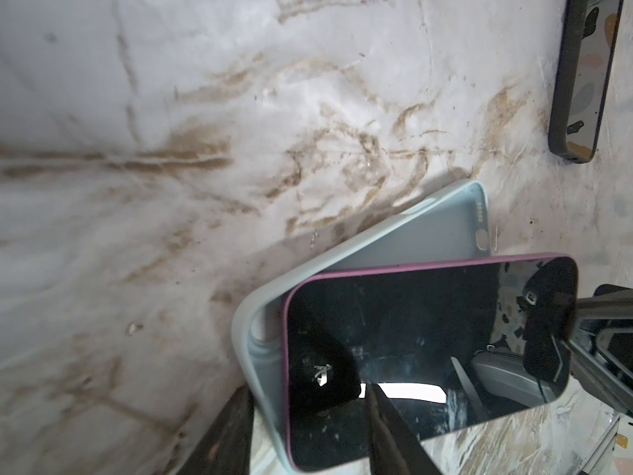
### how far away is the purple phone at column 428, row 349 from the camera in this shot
11.3 centimetres.

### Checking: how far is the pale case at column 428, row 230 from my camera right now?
13.7 centimetres.

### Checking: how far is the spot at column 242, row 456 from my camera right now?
7.8 centimetres.

